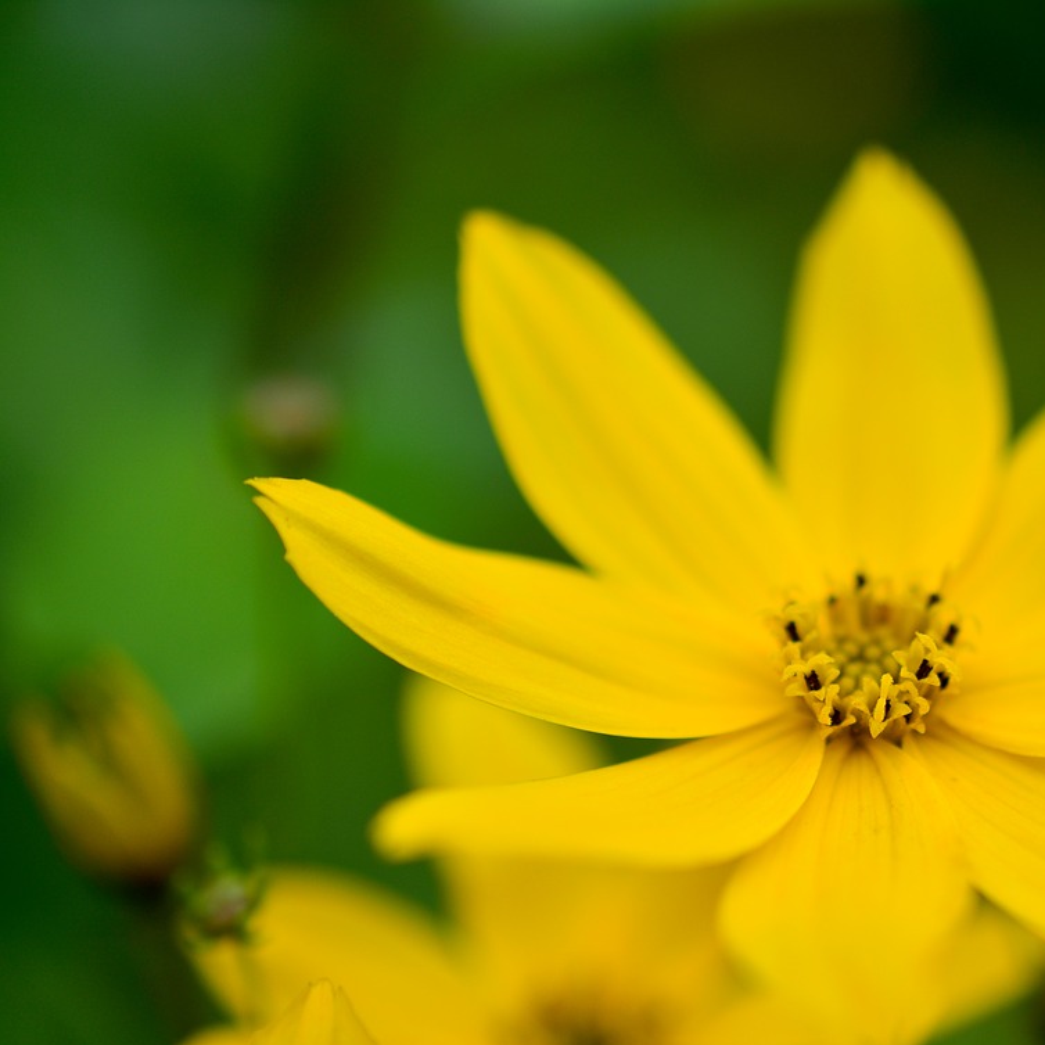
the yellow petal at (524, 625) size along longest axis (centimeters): 2.3
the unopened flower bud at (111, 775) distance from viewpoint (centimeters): 11.8
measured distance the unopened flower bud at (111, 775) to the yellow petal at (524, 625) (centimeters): 2.2
